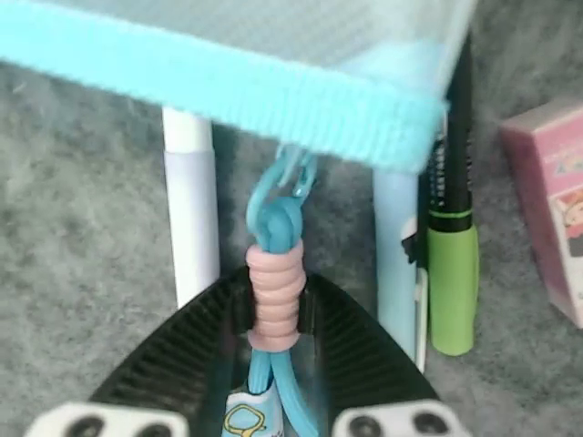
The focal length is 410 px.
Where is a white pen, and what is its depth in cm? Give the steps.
Location: (189, 208)
Endpoints: (169, 208), (217, 205)
Span in pixels = √((217 - 169)² + (208 - 205)²) = 48 px
Real span ≈ 1.2 cm
Depth = focal length × real span / span in pixels = 410 × 1.2 / 48 = 10.2 cm
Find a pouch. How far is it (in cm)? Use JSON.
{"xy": [227, 68], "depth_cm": 5.9}
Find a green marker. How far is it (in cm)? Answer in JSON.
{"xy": [452, 282], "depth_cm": 10.9}
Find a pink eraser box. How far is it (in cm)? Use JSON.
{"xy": [556, 199], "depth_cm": 9.8}
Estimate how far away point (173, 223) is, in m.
0.106
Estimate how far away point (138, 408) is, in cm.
7.7
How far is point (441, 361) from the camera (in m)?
0.131
